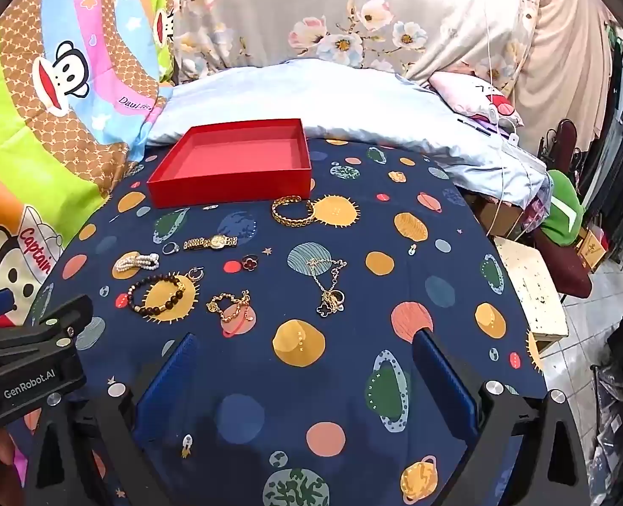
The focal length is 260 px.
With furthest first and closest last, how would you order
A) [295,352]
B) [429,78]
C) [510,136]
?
[429,78]
[510,136]
[295,352]

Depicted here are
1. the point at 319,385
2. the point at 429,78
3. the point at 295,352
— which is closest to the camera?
the point at 319,385

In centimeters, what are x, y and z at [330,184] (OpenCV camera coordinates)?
(3.0, -10.7, 40.4)

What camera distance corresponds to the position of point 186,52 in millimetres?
884

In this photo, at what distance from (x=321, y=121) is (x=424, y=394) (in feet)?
1.78

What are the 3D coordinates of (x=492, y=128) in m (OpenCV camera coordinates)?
(0.754, -0.521, 0.811)

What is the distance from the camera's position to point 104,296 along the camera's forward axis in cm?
23.7

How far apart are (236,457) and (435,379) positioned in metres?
0.16

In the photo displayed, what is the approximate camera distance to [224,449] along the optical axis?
0.503 feet

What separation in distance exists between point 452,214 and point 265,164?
1.082 ft

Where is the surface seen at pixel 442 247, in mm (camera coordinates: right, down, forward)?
(176, -9, 324)

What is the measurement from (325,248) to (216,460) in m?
0.25

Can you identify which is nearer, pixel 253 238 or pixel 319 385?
pixel 319 385

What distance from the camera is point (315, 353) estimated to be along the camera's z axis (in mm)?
218

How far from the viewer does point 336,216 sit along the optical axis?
35.0 cm

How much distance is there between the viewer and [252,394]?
0.620ft

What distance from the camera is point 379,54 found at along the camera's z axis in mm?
965

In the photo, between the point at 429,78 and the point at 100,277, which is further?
the point at 429,78

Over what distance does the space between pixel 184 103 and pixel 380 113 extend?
1.916 ft

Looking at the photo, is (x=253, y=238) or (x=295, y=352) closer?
(x=295, y=352)

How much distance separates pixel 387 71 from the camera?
1039 millimetres

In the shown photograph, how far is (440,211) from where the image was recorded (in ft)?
1.26

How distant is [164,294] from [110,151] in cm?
42.3
